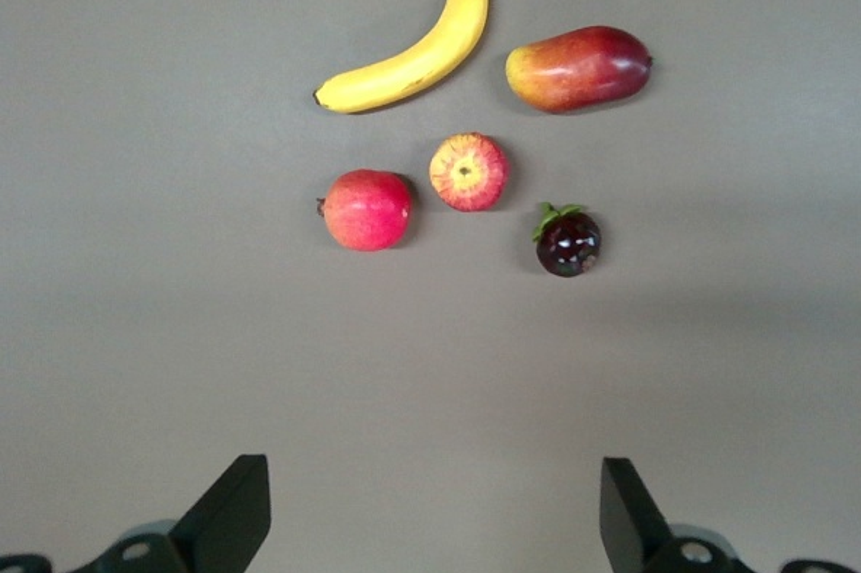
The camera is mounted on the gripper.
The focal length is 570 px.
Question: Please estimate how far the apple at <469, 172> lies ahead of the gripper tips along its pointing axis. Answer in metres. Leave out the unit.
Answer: 0.332

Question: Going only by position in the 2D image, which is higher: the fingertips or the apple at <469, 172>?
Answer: the apple at <469, 172>

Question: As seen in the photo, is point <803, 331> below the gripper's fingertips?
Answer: no

